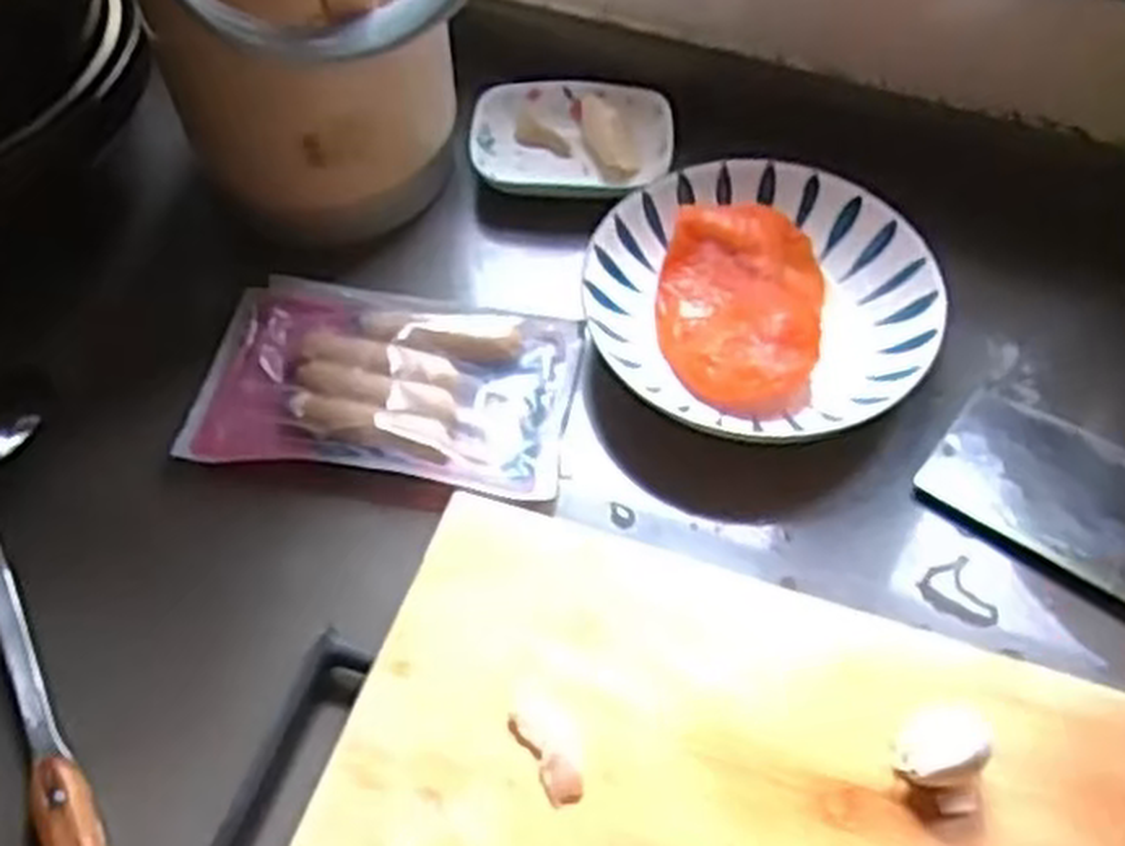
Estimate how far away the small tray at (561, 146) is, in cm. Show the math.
Edges: (468, 138), (675, 138)
Actual span ~ 12.0 cm
Span in the image = 675 - 468 = 207 px
Focal length ~ 1160 px
Depth = focal length * actual span / span in the image = 1160 * 12.0 / 207 = 67.2 cm
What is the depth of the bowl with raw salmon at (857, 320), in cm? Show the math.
Edges: (582, 300), (947, 300)
Actual span ~ 18.8 cm
Span in the image = 947 - 582 = 365 px
Depth = focal length * actual span / span in the image = 1160 * 18.8 / 365 = 59.7 cm
